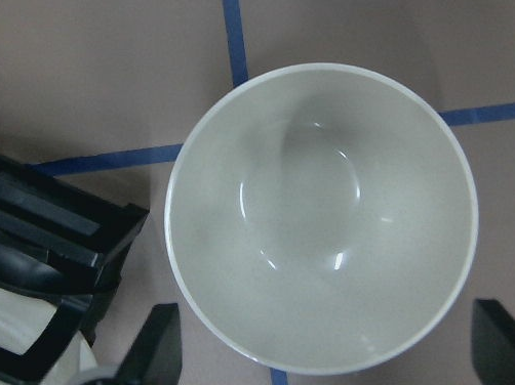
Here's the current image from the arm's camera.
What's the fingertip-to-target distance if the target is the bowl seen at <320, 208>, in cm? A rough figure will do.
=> 14cm away.
